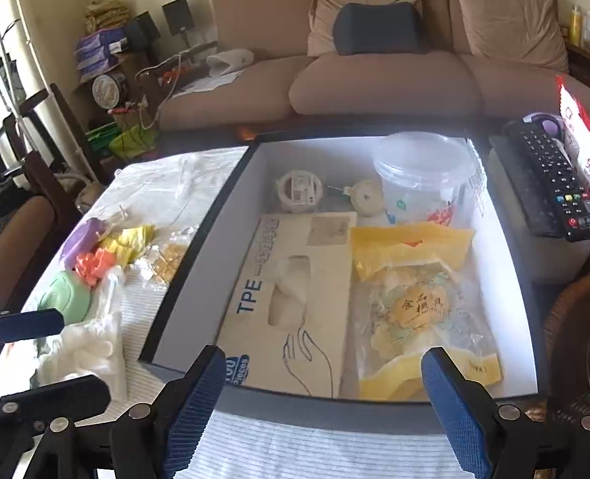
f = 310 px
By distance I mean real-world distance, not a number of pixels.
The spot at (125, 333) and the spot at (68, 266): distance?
24.8 cm
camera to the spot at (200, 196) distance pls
55.6 cm
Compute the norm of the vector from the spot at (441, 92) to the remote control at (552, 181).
75.7 cm
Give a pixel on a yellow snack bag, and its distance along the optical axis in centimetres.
(416, 307), 27.0 cm
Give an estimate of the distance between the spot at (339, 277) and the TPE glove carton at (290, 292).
5.5 cm
